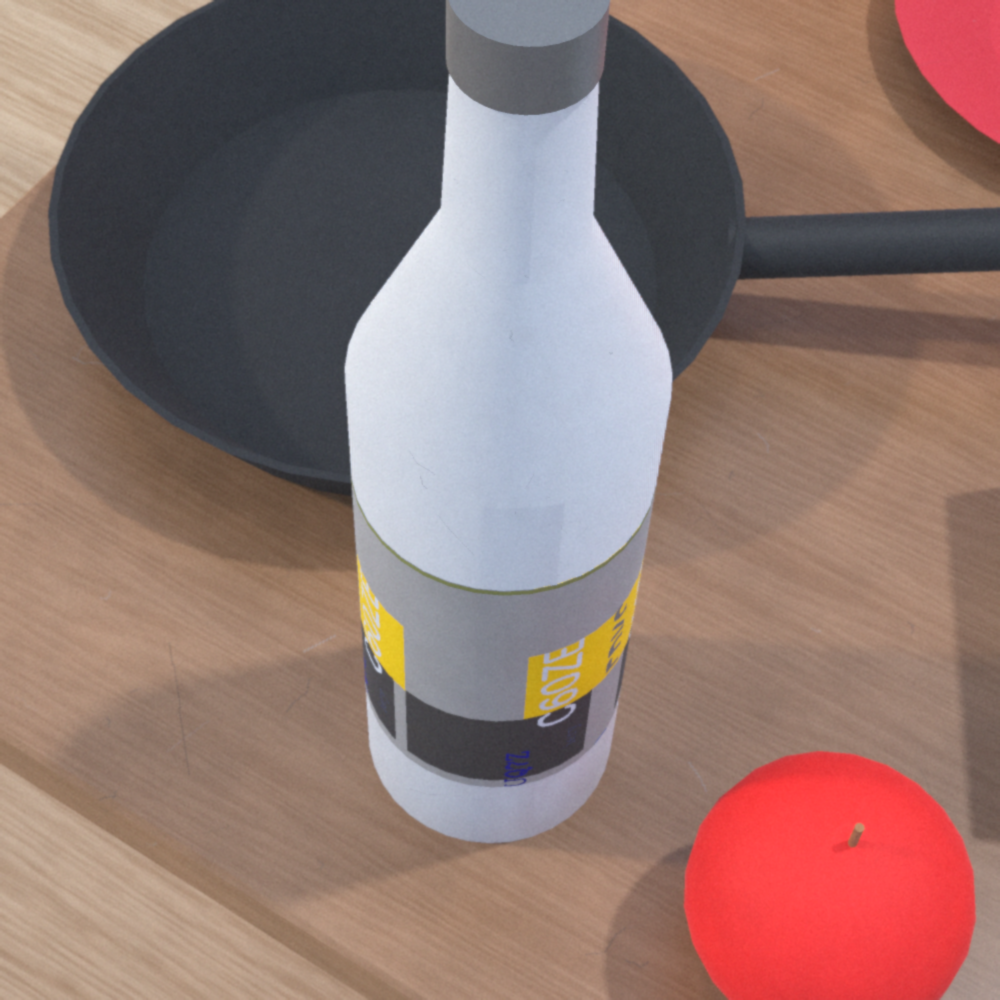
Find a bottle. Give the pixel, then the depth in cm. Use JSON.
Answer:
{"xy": [505, 446], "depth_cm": 41.5}

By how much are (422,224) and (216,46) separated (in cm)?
10.3

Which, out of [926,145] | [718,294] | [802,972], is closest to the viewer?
[802,972]

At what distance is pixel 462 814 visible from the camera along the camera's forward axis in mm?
564

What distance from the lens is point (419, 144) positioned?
2.395 feet

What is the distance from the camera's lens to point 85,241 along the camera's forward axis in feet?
2.174

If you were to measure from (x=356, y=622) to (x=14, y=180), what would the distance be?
1.354 meters

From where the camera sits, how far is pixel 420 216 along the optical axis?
71.0 cm

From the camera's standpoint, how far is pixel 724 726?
0.603 m

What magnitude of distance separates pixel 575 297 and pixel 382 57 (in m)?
0.369

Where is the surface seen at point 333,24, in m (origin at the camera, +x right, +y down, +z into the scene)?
(-0.064, -0.182, 0.731)

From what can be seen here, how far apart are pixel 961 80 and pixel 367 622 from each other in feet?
1.214

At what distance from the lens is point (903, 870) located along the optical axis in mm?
501

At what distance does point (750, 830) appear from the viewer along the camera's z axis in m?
0.512

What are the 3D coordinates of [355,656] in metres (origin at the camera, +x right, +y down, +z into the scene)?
(-0.046, 0.050, 0.613)

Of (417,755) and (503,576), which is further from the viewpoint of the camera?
(417,755)

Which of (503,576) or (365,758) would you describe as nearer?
(503,576)

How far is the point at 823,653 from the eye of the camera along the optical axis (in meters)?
0.618
